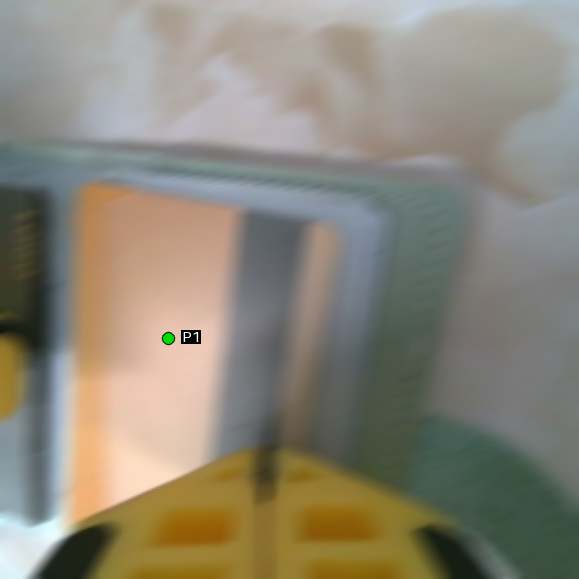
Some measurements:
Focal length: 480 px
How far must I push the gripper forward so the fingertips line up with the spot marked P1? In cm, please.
1.7 cm
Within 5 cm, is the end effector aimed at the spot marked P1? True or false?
true
